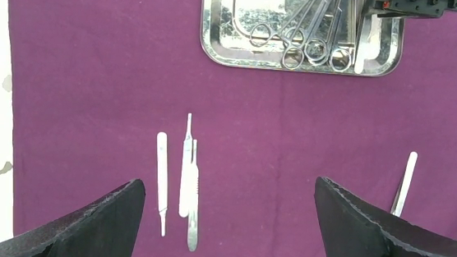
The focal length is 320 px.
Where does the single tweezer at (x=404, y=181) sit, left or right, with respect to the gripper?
Right.

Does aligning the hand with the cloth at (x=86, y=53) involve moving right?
Nope.

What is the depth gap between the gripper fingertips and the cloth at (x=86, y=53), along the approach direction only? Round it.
23 centimetres.

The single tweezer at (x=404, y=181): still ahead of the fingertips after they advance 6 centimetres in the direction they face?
Yep.

